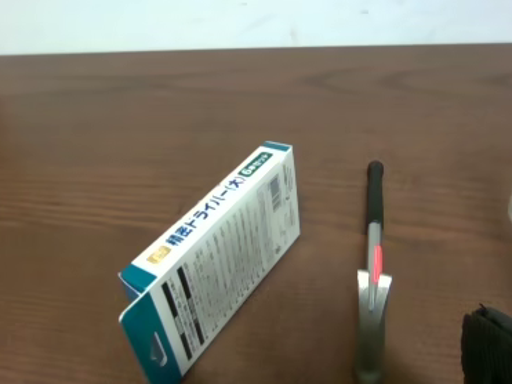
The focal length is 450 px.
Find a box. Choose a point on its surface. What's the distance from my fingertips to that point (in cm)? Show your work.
Where the fingertips would meet: at (235, 333), depth ≈ 9.5 cm
Box: at (191, 278), depth ≈ 23.0 cm
Ahead = object depth - fingertip depth = 23.0 - 9.5 = 13.5 cm
Right of the fingertips ≈ -2.4 cm
Down from the fingertips ≈ 1.9 cm
Distance = √(ahead² + right² + down²) = √(13.5² + (-2.4)² + 1.9²) = 13.8 cm
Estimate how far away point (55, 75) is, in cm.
60.5
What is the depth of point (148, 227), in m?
0.35
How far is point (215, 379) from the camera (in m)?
0.25
